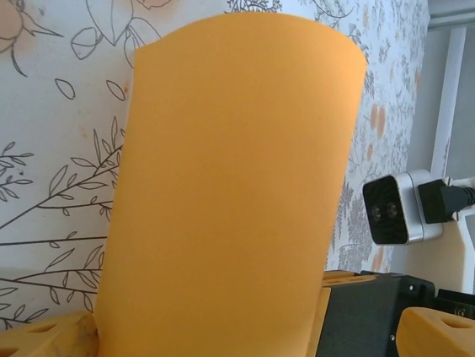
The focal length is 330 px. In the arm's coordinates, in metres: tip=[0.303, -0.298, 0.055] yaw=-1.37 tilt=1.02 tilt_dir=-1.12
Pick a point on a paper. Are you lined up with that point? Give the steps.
Paper: at (235, 164)
Going straight down, the gripper lands at: (246, 326)
Error right in the picture: about -0.001 m
Error up in the picture: about 0.045 m
Picture right, in the arm's axes = (cos(yaw), sin(yaw)) = (cos(-1.37), sin(-1.37)) = (0.199, -0.980)
Picture up, in the arm's axes = (-sin(yaw), cos(yaw)) = (0.980, 0.199)
Move = error right * picture right + error up * picture up = -0.001 * (0.199, -0.980) + 0.045 * (0.980, 0.199) = (0.044, 0.010) m
Target = tip + move = (0.303, -0.298) + (0.044, 0.010) = (0.347, -0.288) m
Length of the move = sqrt(0.044^2 + 0.010^2) = 0.045 m
Lined up (within 0.02 m)? 0.045 >= 0.02, so no
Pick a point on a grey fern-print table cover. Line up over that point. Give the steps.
Grey fern-print table cover: at (53, 61)
Going straight down, the gripper lands at: (246, 326)
Error right in the picture: about -0.021 m
Error up in the picture: about 0.073 m
Picture right, in the arm's axes = (cos(yaw), sin(yaw)) = (cos(-1.37), sin(-1.37)) = (0.199, -0.980)
Picture up, in the arm's axes = (-sin(yaw), cos(yaw)) = (0.980, 0.199)
Move = error right * picture right + error up * picture up = -0.021 * (0.199, -0.980) + 0.073 * (0.980, 0.199) = (0.067, 0.035) m
Target = tip + move = (0.303, -0.298) + (0.067, 0.035) = (0.370, -0.263) m
Length of the move = sqrt(0.067^2 + 0.035^2) = 0.076 m
Already lined up (within 0.02 m)? 0.076 >= 0.02, so no
